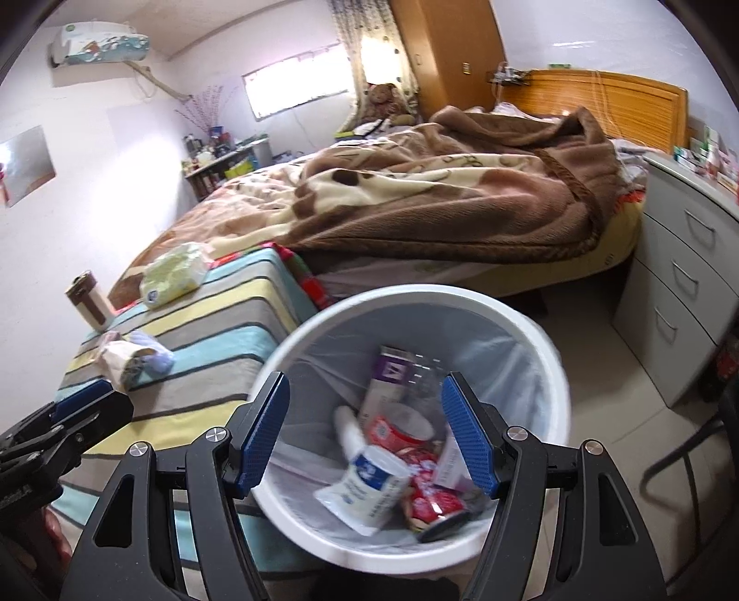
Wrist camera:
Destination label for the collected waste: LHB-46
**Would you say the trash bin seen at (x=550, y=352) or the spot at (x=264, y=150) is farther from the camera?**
the spot at (x=264, y=150)

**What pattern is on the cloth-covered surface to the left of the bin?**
Multicoloured stripes

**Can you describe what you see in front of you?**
I see a bedroom where my gripper is held over a round white bin with some discarded packaging in it, with a bed under a rumpled brown blanket, a striped surface and a grey drawer unit around it.

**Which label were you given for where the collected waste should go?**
The collected waste should go to LHB-46.

